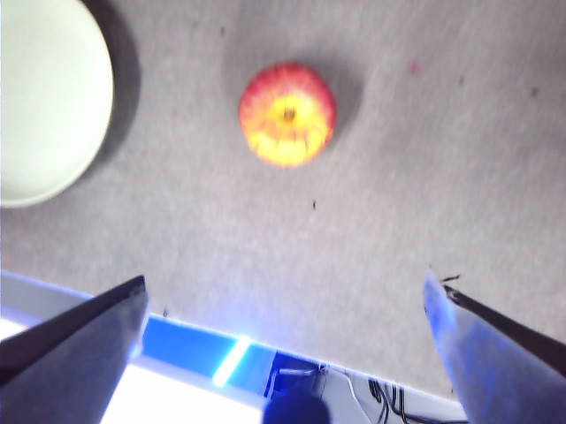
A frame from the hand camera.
**Question:** Find the gripper displacement, left-right and up-down in the camera view, that aligns it with the apple at x=287, y=114.
**Answer:** Left 0.1 centimeters, up 3.6 centimeters.

**Question:** In this image, is the green plate at x=44, y=98 less than 20 centimeters from the tips of the fingers?
**Answer:** No.

**Question:** Quick one: depth of the apple at x=287, y=114?
**Answer:** 27.1 centimeters.

